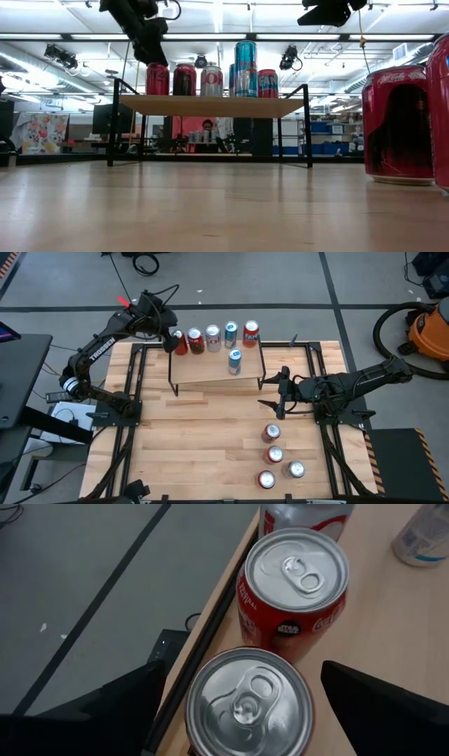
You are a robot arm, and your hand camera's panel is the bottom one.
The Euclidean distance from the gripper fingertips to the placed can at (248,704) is 19 mm.
